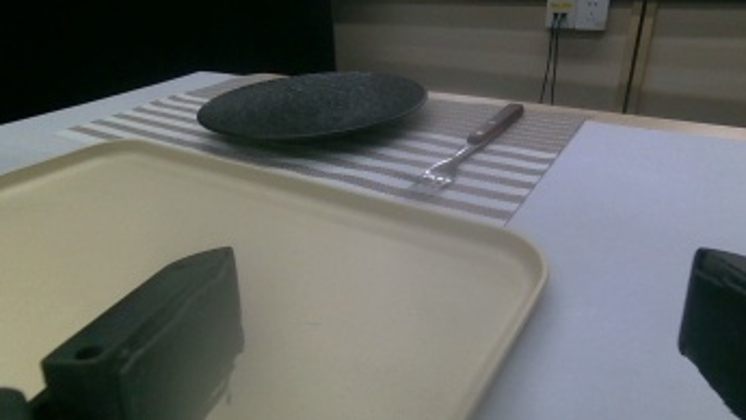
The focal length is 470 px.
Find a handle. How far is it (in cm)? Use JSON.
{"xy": [507, 115], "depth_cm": 40.9}
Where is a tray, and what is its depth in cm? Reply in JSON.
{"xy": [390, 289], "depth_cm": 22.0}
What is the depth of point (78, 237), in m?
0.27
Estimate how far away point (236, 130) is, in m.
0.39
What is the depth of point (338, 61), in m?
1.71
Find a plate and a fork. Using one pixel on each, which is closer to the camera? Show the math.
Plate: at (308, 109), depth ≈ 46.1 cm
Fork: at (437, 174), depth ≈ 33.3 cm
Compare the depths: 33.3 < 46.1
Closer: fork
